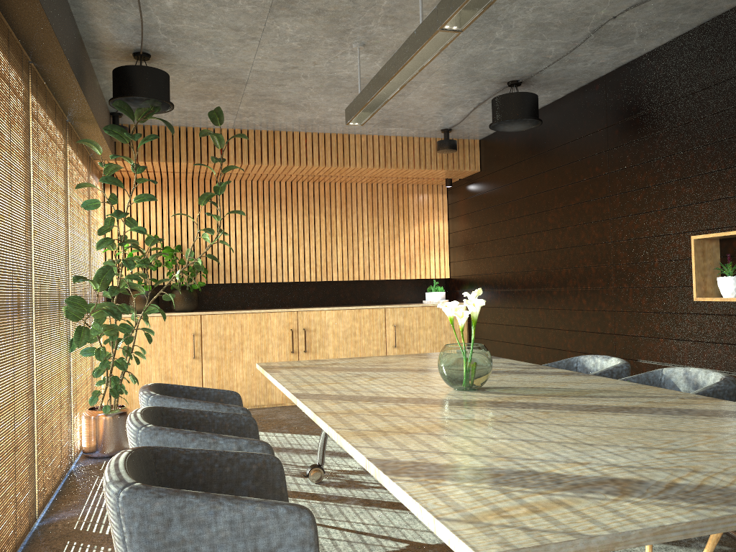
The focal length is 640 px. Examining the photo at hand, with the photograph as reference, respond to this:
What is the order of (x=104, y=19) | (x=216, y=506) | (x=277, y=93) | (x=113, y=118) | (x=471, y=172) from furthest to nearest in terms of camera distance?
1. (x=471, y=172)
2. (x=113, y=118)
3. (x=277, y=93)
4. (x=104, y=19)
5. (x=216, y=506)

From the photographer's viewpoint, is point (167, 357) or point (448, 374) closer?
point (448, 374)

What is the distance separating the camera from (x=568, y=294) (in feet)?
22.2

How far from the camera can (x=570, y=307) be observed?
675cm

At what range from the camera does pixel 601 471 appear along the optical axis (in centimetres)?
186

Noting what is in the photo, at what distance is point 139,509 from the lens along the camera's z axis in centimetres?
183

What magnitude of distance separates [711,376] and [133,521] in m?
3.32

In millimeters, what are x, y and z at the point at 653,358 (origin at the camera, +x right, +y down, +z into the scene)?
(2497, 719, 5572)

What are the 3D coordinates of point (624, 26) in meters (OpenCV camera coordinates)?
(2.02, -1.96, 5.02)

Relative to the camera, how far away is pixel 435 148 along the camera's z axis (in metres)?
8.54

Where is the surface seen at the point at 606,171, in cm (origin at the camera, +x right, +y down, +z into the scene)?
(230, -100, 612)

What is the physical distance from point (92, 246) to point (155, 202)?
1755 mm

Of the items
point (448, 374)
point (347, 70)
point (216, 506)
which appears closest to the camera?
point (216, 506)

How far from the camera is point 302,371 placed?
4.45 m

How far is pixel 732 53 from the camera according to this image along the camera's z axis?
15.5ft

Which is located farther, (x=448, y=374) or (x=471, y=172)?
(x=471, y=172)

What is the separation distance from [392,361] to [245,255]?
4508mm

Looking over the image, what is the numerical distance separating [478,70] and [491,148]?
2.52 m

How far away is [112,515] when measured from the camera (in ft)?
6.13

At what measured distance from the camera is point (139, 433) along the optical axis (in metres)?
2.70

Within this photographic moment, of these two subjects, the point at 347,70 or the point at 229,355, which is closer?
the point at 347,70

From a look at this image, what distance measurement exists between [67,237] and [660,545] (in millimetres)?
5026

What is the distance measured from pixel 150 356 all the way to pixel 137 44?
408 cm
